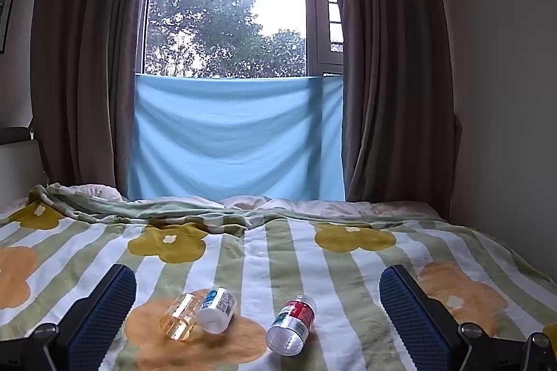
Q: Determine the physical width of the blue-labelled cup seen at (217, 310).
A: Approximately 6.1 cm.
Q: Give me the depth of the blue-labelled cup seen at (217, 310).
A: Approximately 48.1 cm.
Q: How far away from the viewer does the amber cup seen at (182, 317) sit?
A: Approximately 48.1 cm.
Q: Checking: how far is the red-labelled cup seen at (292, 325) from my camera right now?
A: Approximately 42.6 cm.
